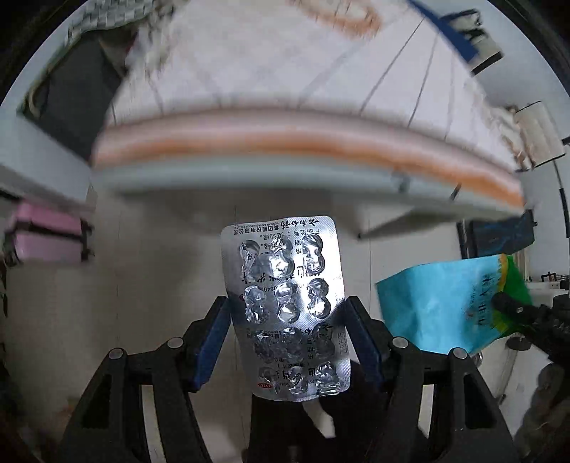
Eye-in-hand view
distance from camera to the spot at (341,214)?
937 millimetres

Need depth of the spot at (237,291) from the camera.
118 millimetres

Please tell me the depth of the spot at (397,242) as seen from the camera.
959 millimetres

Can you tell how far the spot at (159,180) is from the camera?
173 millimetres

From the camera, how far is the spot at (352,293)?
905 millimetres

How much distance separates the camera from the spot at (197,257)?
845 millimetres

